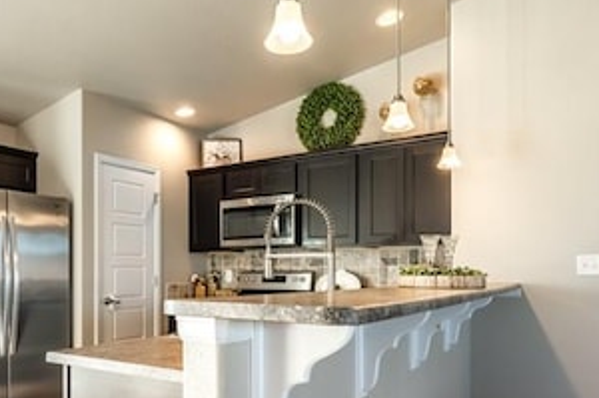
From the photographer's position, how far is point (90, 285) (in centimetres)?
391

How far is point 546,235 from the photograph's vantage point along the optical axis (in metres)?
3.43

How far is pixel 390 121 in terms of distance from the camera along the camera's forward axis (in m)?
2.80

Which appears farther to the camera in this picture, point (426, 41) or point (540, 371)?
point (426, 41)

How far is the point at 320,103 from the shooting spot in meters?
4.66

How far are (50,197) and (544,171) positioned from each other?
3418 mm

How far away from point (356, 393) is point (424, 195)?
2.47 meters

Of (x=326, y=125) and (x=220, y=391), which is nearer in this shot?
(x=220, y=391)

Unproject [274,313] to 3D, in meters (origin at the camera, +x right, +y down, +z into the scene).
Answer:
(-0.06, 0.24, 1.06)

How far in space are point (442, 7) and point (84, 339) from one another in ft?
11.5

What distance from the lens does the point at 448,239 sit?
3.93m

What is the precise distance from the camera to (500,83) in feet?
12.1

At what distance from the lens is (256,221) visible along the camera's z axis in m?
4.62

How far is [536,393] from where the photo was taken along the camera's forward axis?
11.0 ft

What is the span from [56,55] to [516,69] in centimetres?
297

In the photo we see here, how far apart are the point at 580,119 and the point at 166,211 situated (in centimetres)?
323

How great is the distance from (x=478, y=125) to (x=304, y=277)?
1.82 metres

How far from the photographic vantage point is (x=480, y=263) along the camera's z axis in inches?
141

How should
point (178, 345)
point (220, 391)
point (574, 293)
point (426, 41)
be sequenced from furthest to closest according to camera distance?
point (426, 41) → point (574, 293) → point (178, 345) → point (220, 391)

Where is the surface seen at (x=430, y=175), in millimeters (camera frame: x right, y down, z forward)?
(905, -139, 3980)

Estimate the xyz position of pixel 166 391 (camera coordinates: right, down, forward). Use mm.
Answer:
(-358, 515, 1314)

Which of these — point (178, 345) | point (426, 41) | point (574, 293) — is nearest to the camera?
point (178, 345)

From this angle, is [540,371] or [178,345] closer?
[178,345]
